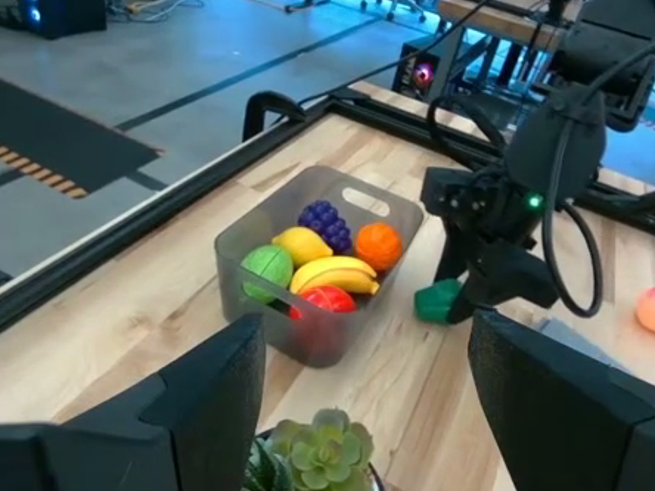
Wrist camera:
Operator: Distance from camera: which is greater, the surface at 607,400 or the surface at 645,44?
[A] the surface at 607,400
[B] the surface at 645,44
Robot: B
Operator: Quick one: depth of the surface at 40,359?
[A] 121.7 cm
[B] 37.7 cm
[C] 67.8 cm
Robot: B
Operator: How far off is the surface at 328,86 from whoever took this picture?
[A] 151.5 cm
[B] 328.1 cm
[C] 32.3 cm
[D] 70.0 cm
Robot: B
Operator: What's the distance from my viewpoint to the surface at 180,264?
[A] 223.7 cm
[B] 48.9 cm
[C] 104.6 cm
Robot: B
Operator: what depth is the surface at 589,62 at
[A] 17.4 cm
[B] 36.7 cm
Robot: B
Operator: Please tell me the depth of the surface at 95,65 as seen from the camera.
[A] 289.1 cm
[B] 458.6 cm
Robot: A
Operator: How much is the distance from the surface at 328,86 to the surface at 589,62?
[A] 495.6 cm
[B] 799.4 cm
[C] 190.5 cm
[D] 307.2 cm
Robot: D
